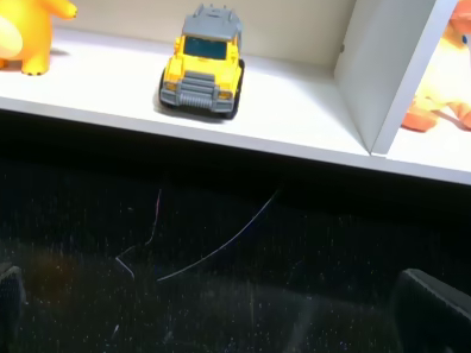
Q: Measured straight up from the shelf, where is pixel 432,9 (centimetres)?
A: 10.2 cm.
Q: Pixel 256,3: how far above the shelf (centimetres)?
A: 5.5 cm.
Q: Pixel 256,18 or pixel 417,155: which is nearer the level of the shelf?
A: Pixel 417,155.
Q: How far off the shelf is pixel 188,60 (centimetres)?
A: 4.5 cm.
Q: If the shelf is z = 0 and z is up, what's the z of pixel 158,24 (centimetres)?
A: 1.9 cm.
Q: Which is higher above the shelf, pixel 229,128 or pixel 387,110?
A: Pixel 387,110.
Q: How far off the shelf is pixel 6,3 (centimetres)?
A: 6.1 cm.
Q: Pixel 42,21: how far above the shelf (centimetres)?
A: 4.6 cm.
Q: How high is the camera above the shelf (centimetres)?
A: 14.6 cm.
